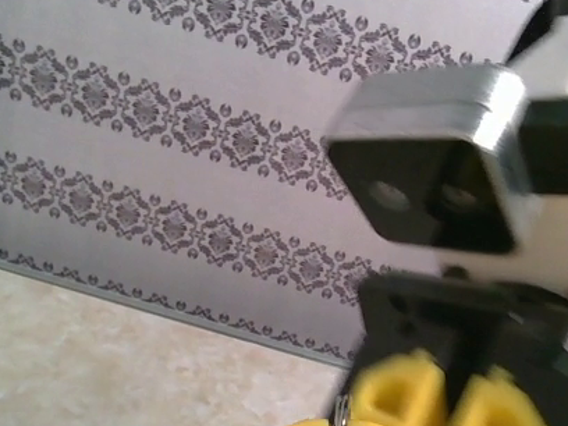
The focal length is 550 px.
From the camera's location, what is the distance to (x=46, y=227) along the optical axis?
725 mm

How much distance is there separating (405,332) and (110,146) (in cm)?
58.9

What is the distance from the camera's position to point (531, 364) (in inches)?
4.82

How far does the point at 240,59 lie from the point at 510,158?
0.543 meters

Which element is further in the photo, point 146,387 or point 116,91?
point 116,91

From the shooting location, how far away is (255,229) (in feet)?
2.263

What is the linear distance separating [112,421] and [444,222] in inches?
17.07

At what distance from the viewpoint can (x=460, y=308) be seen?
0.146 metres

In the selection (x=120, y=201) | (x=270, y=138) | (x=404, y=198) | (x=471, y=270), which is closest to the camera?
(x=404, y=198)

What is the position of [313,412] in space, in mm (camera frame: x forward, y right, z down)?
(552, 31, 206)

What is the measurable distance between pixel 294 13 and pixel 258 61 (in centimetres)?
6.5

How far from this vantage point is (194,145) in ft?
2.180

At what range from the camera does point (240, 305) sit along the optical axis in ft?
2.390

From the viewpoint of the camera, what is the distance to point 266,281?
712mm

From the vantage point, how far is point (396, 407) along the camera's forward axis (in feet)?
0.447

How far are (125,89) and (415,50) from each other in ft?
1.080

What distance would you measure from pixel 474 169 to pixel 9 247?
0.744 metres

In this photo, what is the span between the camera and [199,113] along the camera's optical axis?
0.651 meters

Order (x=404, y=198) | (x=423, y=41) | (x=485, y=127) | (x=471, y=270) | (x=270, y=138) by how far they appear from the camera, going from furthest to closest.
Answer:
(x=270, y=138) > (x=423, y=41) > (x=471, y=270) > (x=404, y=198) > (x=485, y=127)

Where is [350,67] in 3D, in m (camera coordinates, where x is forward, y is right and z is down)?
(0.612, 0.074, -0.160)

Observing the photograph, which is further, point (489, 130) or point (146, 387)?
point (146, 387)

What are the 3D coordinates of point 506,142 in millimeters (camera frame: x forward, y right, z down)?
(110, 46, -15)

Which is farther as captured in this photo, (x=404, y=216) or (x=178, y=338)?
(x=178, y=338)
